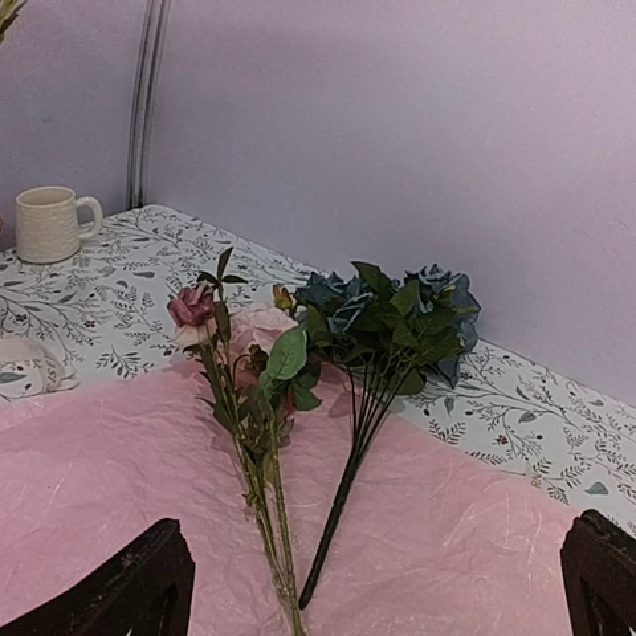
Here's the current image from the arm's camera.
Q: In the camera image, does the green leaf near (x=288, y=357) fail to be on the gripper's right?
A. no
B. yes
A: B
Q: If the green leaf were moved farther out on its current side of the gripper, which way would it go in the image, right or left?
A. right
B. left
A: B
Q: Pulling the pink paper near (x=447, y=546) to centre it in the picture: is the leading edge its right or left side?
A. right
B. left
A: B
